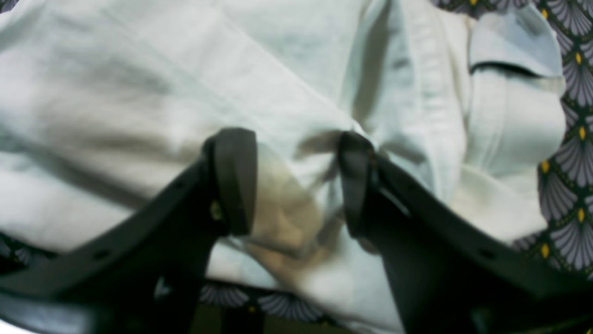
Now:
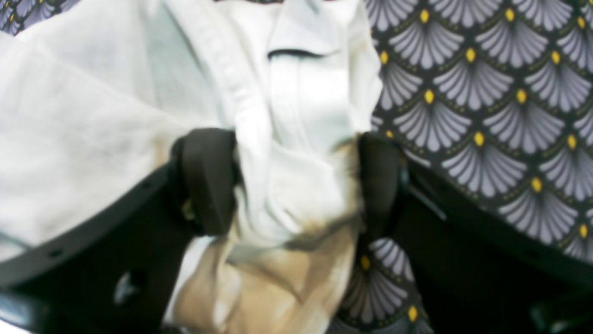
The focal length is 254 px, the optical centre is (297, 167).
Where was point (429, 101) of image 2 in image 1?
[582, 137]
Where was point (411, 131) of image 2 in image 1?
[564, 164]
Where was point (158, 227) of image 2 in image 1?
on the gripper
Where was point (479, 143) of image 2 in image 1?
out of view
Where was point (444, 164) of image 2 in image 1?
[590, 201]
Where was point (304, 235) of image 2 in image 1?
hidden
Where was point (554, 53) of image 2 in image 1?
out of view
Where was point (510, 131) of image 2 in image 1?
out of view
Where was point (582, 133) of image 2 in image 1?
out of view
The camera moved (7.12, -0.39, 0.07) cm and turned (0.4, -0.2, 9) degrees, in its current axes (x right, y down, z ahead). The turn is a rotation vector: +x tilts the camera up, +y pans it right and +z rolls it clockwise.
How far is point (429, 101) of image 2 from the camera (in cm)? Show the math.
Match in image 1: (582, 137)
Lens distortion: too large to triangulate
Estimated depth ≈ 11.7 cm
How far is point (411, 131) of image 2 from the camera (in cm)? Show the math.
Match in image 1: (564, 164)
Lens distortion: small
With the camera's turn undone = (564, 164) rotated by (-0.4, 0.2, -9) degrees = (562, 124)
Parallax in x = 562 - 411 = 151 px
Pixels from centre = 562 - 297 = 265 px
Depth = (focal length · move right - pixels from centre · move ahead) / parallax = (254 · 7.12 - 265 · 0.07) / 151 = (1808.48 - 18.55) / 151 = 1789.93 / 151 = 11.9 cm
